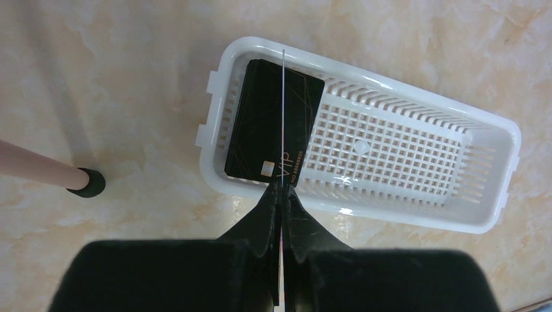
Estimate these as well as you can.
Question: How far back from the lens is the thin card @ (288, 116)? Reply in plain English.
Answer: The estimated depth of the thin card @ (288, 116) from the camera is 20.9 cm.

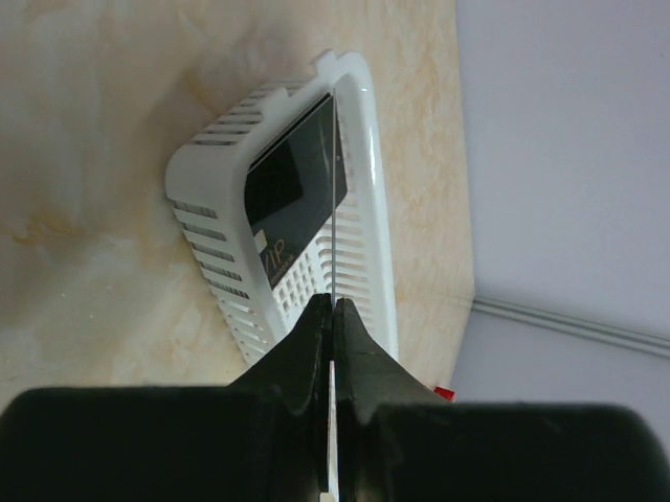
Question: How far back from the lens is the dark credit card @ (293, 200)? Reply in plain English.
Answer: The estimated depth of the dark credit card @ (293, 200) from the camera is 19.0 cm.

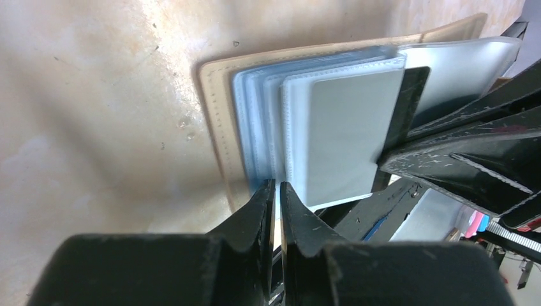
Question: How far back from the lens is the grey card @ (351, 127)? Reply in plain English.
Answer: The estimated depth of the grey card @ (351, 127) from the camera is 13.3 cm.

